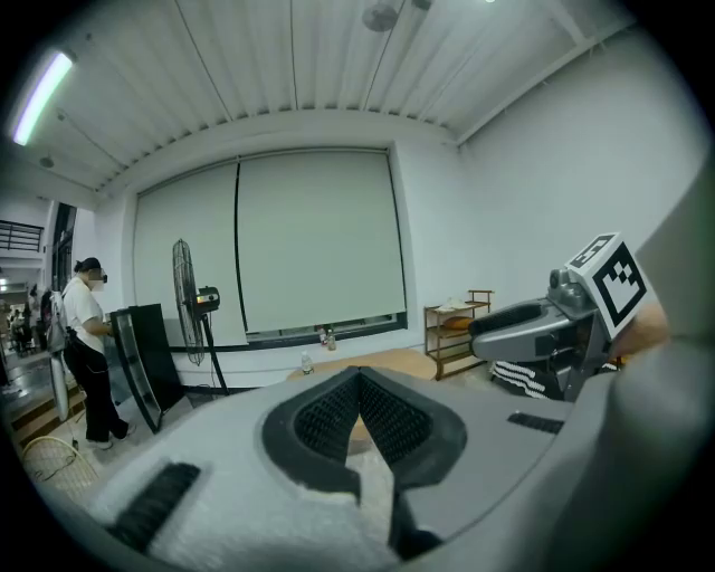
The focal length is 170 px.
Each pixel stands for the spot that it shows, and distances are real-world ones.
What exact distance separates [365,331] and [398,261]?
89.4 cm

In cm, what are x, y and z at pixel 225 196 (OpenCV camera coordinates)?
(-146.0, -98.6, 143.2)

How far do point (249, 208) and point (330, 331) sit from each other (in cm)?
153.7

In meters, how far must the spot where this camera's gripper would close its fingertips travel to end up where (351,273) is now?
1.665

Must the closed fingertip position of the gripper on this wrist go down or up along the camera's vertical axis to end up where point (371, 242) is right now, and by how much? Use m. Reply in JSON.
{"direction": "up", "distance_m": 0.520}

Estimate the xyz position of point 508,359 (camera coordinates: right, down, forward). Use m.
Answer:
(0.145, 0.071, 0.123)

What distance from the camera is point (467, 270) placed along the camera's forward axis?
1827 mm

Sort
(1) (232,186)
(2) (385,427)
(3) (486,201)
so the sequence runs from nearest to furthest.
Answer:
(2) (385,427) < (1) (232,186) < (3) (486,201)

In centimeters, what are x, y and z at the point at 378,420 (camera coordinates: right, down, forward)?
(1.1, 7.9, 8.3)

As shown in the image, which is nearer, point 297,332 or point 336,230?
point 336,230

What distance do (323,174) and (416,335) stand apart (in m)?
2.043

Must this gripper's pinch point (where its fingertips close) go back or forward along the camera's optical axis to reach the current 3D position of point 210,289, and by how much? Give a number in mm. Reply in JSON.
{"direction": "forward", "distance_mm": 800}

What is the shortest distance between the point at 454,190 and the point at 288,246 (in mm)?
2044

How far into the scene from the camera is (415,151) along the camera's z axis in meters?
1.635

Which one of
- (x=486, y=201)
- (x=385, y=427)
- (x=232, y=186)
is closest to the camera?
(x=385, y=427)

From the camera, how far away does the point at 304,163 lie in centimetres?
159.1

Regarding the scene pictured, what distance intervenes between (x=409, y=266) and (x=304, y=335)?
1.452 m

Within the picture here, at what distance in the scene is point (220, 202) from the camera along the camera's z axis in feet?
4.682

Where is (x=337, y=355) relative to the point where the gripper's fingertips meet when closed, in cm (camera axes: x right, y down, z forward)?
(-20.4, 61.3, 141.8)

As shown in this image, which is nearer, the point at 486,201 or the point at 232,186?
the point at 232,186

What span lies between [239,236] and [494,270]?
2.945 metres

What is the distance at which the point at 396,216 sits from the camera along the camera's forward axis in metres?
1.834

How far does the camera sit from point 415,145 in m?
1.632

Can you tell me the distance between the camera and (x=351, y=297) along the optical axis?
1.775m

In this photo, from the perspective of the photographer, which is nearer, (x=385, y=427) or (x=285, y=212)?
(x=385, y=427)

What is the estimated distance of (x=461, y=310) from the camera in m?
1.467

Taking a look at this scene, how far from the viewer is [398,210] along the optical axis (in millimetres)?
1809
